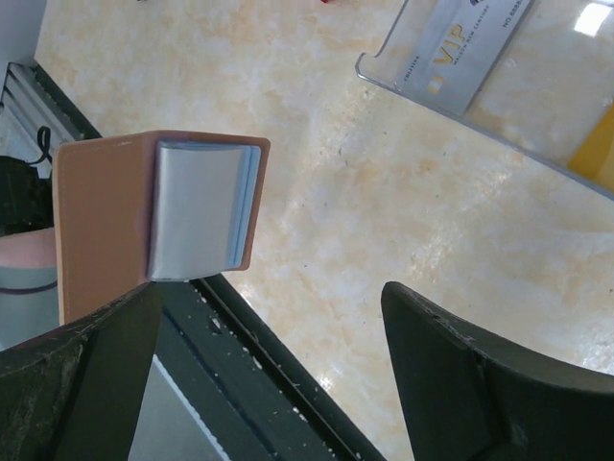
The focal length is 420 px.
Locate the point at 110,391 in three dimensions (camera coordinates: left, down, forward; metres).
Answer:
(0.049, 0.040, 0.100)

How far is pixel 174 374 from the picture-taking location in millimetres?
476

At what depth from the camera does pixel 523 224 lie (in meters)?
0.280

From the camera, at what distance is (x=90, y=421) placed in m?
0.090

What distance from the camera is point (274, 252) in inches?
15.42

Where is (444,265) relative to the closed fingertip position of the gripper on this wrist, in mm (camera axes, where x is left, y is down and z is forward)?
(-113, 4, 161)

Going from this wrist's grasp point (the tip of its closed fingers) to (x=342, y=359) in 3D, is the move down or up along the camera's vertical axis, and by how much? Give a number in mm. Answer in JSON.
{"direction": "down", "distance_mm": 91}

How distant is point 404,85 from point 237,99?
16.5cm

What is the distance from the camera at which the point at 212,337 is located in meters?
0.444

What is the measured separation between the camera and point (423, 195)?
0.313 m

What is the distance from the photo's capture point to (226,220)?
26.9 cm

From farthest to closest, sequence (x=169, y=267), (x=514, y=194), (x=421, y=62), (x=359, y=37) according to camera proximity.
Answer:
(x=359, y=37)
(x=421, y=62)
(x=514, y=194)
(x=169, y=267)

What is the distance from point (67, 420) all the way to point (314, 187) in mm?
298

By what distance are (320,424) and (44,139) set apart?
1.709 feet

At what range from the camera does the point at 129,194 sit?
0.219 m

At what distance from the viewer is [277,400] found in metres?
0.404

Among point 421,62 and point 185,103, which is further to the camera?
point 185,103

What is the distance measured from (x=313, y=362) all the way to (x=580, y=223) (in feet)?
0.773

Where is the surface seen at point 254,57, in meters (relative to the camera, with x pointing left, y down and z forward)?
(0.049, -0.161, 0.384)

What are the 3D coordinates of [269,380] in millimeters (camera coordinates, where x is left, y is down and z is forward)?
(38, 149, 408)

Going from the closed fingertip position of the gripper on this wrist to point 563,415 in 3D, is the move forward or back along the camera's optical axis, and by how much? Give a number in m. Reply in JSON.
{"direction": "back", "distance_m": 0.091}

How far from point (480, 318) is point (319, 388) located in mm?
161

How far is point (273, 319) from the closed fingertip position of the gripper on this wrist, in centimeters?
25.9

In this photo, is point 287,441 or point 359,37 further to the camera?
point 287,441

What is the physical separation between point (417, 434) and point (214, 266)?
0.608 ft

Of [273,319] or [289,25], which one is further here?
[273,319]

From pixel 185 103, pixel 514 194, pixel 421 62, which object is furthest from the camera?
pixel 185 103
